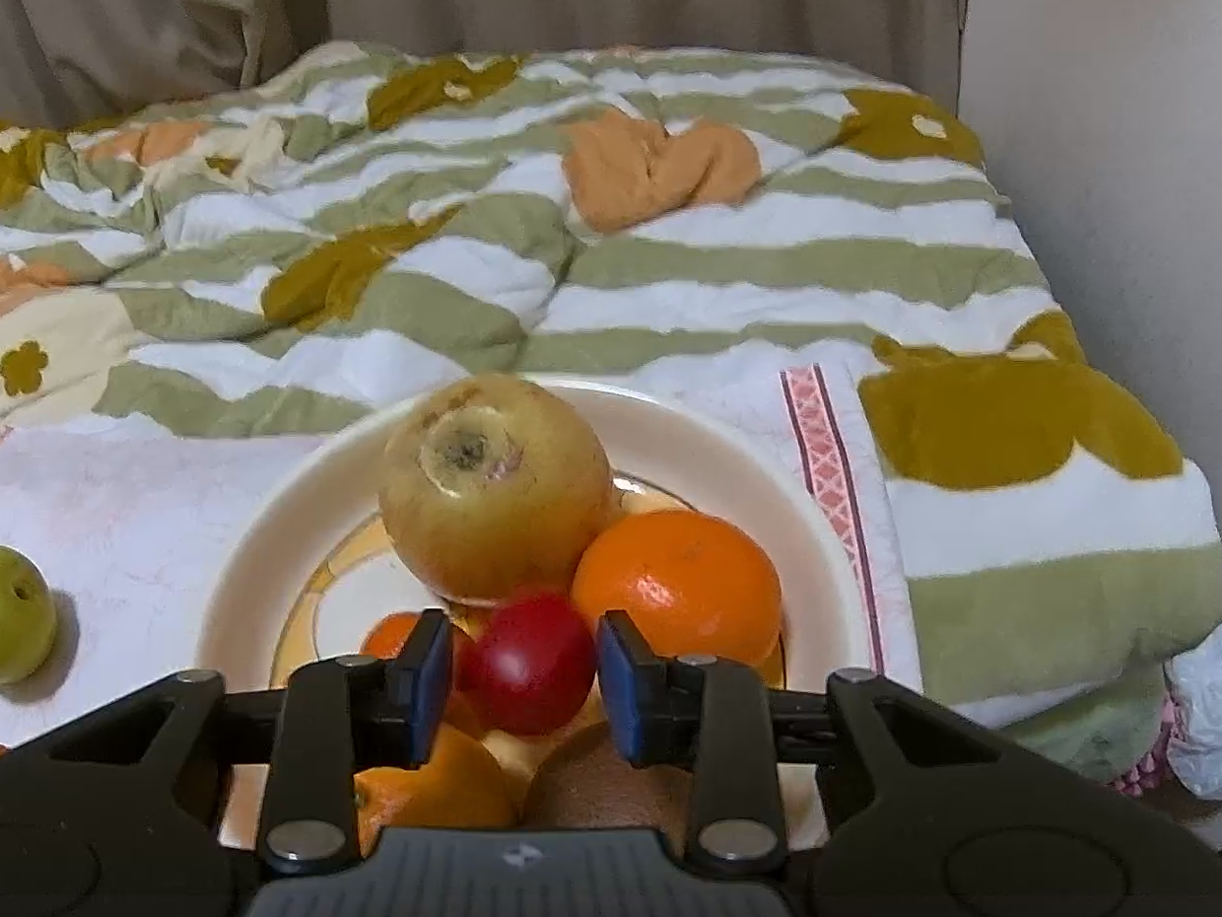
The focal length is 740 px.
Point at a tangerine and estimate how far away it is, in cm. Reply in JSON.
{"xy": [697, 587], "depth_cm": 18.3}
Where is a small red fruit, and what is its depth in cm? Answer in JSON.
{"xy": [527, 680], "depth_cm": 13.8}
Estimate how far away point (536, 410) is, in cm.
21.0
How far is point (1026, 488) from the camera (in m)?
0.337
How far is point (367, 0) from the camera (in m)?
1.105
